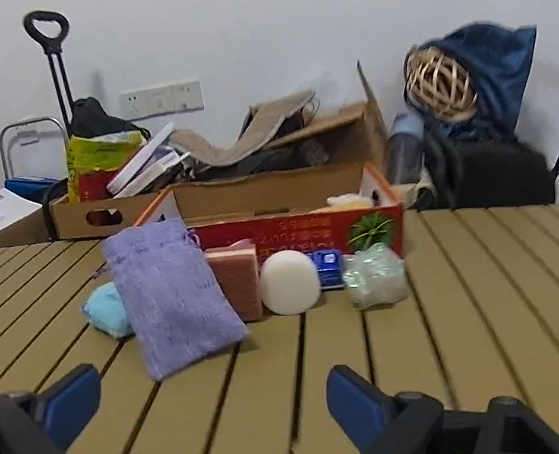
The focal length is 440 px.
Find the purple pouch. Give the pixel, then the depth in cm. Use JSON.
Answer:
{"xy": [174, 302], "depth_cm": 37.2}

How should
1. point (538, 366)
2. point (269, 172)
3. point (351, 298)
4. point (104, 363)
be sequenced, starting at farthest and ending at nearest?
point (269, 172)
point (351, 298)
point (104, 363)
point (538, 366)

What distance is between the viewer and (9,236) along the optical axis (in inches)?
35.42

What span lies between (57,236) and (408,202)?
0.743 meters

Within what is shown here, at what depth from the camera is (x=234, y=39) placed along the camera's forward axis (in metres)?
1.178

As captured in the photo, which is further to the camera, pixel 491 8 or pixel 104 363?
pixel 491 8

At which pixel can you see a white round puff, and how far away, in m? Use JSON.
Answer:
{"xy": [290, 282], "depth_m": 0.434}

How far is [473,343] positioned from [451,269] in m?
0.145

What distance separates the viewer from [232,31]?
1171mm

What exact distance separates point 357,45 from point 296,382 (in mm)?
1046

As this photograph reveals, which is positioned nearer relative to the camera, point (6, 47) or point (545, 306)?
point (545, 306)

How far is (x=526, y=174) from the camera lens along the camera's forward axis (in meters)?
0.824

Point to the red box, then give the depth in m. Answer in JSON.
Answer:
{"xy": [302, 228], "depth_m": 0.509}

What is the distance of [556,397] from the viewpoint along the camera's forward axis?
0.900 ft

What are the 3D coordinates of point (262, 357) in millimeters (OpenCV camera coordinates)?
(-14, 115, 379)

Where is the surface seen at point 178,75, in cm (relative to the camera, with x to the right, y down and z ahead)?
(-28.4, -45.1, 122.9)

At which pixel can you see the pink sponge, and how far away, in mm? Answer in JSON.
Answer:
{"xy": [240, 279], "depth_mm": 424}

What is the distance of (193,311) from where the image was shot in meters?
0.375

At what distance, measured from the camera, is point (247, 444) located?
0.279 m

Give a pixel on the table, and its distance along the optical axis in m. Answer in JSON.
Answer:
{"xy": [480, 267], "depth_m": 0.485}

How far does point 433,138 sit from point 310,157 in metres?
0.248

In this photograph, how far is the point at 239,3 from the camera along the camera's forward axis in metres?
1.140
